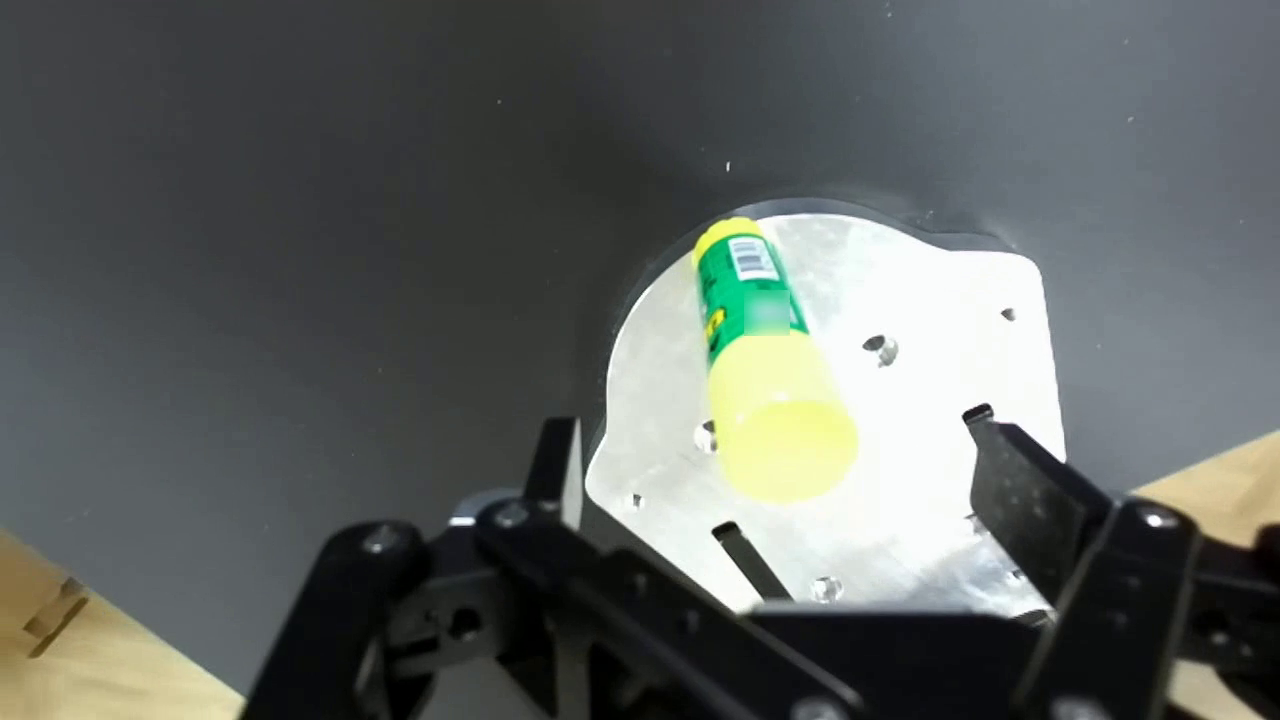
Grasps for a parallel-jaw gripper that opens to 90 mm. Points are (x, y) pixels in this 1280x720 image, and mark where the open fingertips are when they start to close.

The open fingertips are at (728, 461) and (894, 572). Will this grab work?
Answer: No

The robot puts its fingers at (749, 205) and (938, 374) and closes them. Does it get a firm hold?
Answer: No

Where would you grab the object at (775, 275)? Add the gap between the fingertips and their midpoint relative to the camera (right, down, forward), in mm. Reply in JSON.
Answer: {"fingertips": [[666, 401], [871, 344]], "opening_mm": 53, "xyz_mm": [31, 2, 186]}

